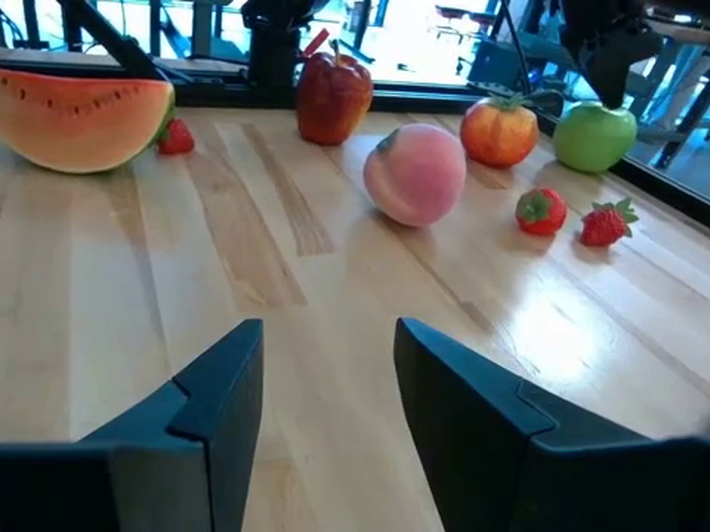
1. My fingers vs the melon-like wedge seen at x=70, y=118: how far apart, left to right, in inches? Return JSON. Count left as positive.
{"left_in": 7.0}
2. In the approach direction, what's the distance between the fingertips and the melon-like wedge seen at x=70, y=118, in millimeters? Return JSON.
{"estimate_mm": 270}
